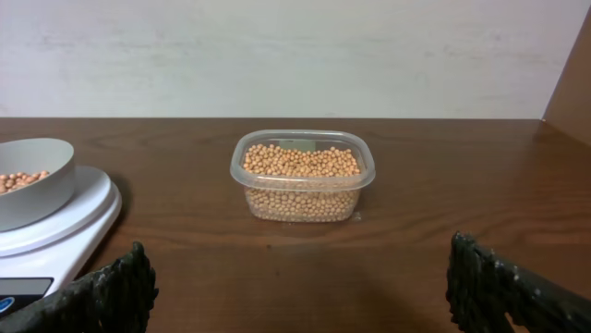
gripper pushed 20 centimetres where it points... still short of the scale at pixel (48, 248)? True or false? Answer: false
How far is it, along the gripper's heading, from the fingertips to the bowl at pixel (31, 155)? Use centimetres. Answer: 24.2 centimetres
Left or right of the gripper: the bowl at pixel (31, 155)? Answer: left
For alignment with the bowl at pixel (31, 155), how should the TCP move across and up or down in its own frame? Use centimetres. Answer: left 30.3 centimetres, down 6.2 centimetres
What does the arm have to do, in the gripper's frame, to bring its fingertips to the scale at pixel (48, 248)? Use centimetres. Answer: left 23.6 centimetres, down 12.0 centimetres, forward 15.3 centimetres
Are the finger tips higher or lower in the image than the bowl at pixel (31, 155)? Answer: lower
